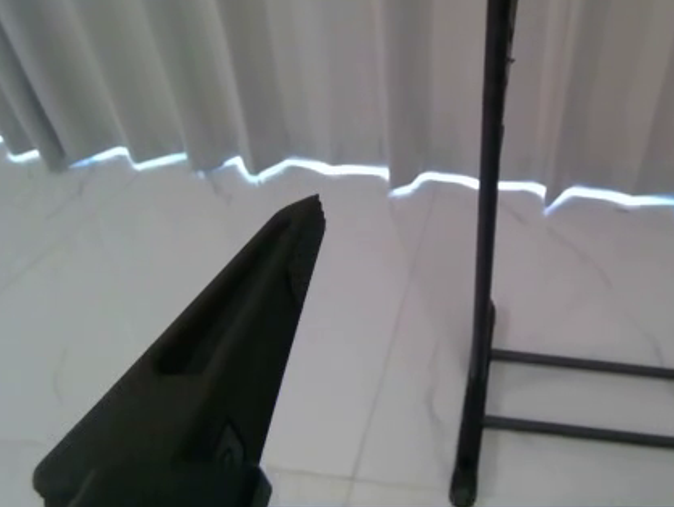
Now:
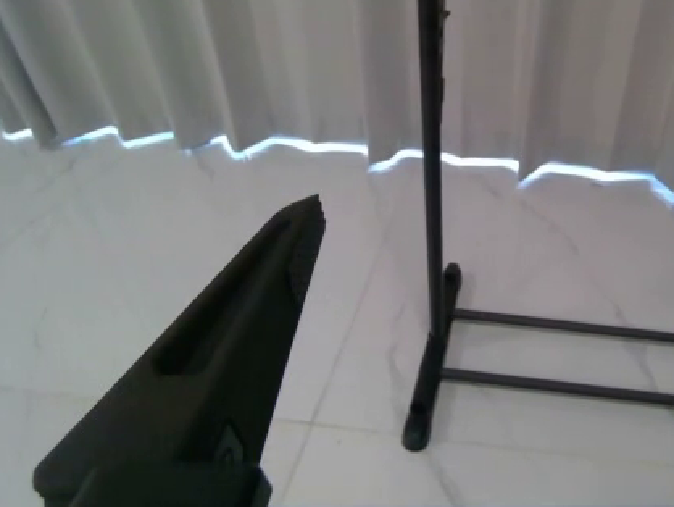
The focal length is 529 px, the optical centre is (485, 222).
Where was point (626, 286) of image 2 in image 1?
[663, 321]
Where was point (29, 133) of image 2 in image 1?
[36, 154]
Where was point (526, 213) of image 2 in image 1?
[555, 242]
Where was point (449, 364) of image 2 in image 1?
[490, 410]
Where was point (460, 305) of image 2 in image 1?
[496, 345]
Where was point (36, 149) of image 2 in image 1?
[43, 172]
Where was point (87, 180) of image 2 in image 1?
[98, 205]
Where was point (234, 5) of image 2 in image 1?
[253, 25]
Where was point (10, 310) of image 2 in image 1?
[23, 352]
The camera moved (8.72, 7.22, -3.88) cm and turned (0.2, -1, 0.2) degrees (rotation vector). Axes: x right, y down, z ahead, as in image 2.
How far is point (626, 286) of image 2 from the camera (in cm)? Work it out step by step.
Same point in image 1: (663, 321)
Lens distortion: small
With the camera's turn undone = (663, 321) rotated by (-0.2, 1, -0.2) degrees = (674, 323)
Disparity in x = 674 - 626 = 48 px
Pixels from centre = 674 - 485 = 189 px
Depth = (focal length * move right - pixels from centre * move ahead) / disparity = (529 * 8.72 - 189 * (-3.88)) / 48 = (4612.88 - (-733.32)) / 48 = 5346.2 / 48 = 111.4 cm
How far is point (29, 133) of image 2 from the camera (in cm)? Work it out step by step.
Same point in image 1: (36, 154)
Lens distortion: too large to triangulate
Depth by eye: about 141.4 cm
